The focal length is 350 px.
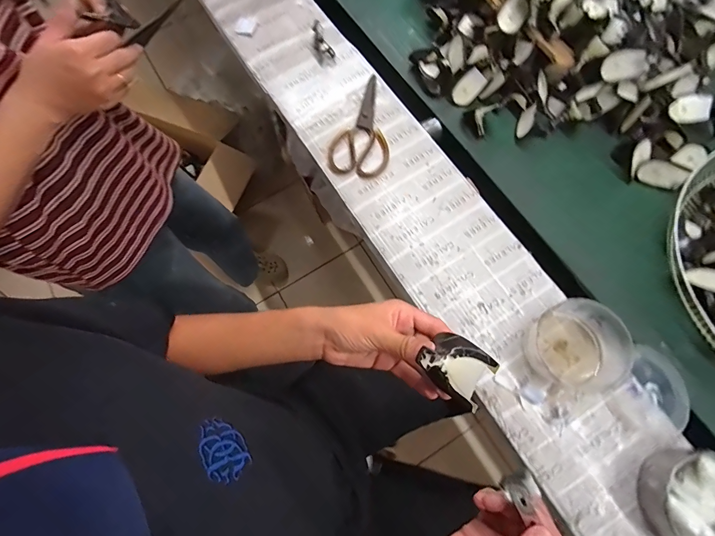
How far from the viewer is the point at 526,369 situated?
511 mm

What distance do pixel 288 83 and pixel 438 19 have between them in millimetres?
340

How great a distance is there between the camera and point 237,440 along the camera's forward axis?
25.2 centimetres

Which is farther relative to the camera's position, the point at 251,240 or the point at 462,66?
the point at 251,240

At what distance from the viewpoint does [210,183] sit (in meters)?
1.277

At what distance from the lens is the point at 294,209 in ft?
5.304

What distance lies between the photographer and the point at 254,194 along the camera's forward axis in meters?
1.590

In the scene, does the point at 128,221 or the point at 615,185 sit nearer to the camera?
the point at 128,221

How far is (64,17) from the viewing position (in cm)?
37.3

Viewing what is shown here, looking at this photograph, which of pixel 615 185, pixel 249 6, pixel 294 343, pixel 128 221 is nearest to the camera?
pixel 294 343

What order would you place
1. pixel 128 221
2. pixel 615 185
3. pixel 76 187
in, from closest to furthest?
pixel 76 187, pixel 128 221, pixel 615 185

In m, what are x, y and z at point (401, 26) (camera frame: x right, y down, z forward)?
(0.094, -0.516, 0.757)

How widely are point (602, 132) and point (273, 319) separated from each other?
2.193 ft

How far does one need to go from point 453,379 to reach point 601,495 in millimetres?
336

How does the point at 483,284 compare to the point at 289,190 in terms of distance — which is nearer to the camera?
the point at 483,284

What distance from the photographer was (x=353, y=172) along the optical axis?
2.034 feet

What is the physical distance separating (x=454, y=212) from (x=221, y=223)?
0.643 m

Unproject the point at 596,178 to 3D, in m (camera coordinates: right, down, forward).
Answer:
(0.428, -0.161, 0.634)

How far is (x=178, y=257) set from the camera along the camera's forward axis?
0.701 meters

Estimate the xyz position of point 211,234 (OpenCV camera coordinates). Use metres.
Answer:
(-0.396, -0.090, 0.961)

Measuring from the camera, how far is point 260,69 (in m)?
0.711

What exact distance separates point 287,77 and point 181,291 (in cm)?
48.4
